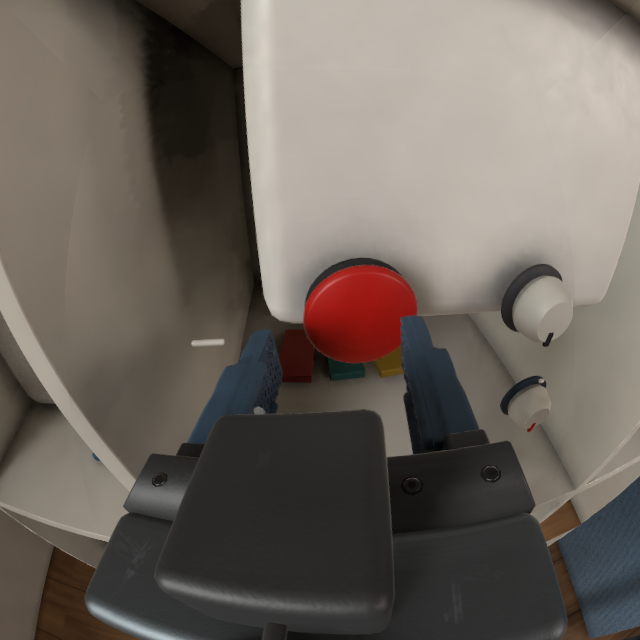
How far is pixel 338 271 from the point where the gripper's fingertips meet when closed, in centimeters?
3.9

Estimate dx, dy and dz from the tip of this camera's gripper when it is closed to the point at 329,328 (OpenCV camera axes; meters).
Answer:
(-0.004, -0.009, 0.019)

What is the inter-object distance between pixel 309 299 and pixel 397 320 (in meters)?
0.050

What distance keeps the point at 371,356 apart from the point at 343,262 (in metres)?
0.059

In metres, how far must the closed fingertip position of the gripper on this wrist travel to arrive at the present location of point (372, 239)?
0.070

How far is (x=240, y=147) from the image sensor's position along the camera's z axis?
62.8 cm

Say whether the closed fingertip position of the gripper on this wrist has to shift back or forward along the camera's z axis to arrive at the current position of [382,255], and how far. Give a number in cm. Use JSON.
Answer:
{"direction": "forward", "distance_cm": 3.4}

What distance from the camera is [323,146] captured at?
0.152m

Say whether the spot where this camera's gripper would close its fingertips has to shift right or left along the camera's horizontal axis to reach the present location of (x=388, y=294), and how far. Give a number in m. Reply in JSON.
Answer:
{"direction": "right", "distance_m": 0.027}

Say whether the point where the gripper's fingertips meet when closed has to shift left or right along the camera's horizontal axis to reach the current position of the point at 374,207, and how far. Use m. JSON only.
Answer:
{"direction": "right", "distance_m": 0.022}

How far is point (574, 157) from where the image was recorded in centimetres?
15.3

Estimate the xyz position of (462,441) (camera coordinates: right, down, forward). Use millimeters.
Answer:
(38, 32, 77)

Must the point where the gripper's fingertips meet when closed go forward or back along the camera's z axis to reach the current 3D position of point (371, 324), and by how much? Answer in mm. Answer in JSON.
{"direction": "forward", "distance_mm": 19}

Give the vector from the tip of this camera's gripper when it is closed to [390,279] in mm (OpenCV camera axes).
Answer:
(28, -34, 8)

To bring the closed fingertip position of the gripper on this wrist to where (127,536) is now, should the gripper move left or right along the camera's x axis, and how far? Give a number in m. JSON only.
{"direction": "left", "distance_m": 0.052}

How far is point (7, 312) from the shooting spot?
0.102 meters

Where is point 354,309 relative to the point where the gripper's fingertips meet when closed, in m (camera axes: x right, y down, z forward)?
(0.009, -0.019, 0.012)

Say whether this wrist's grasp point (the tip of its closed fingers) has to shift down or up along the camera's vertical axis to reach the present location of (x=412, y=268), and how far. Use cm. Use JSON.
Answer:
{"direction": "up", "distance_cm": 4.6}

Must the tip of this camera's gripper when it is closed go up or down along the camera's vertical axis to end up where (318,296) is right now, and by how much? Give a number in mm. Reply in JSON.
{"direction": "up", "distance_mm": 26}

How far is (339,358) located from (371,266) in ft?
0.198
